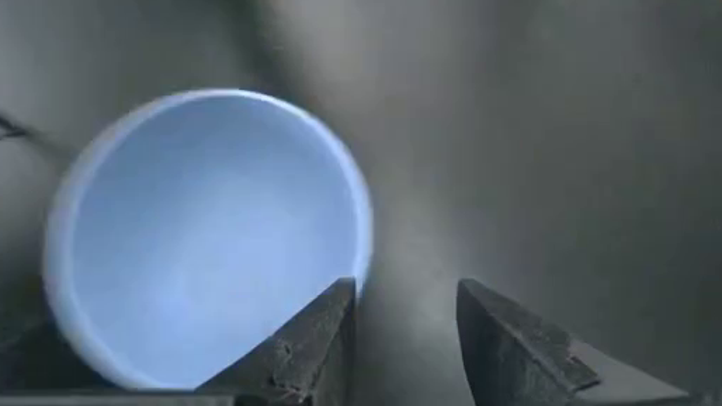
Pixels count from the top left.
The point at (620, 365) lies at a distance from the blue bowl seen at (205, 235) of about 25.3 cm.
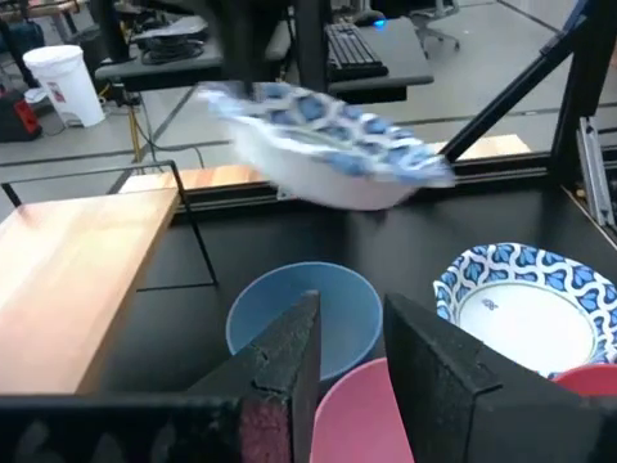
The blue bowl seen at (346, 317) lies at a distance from the point at (333, 311) of about 1.8 cm.
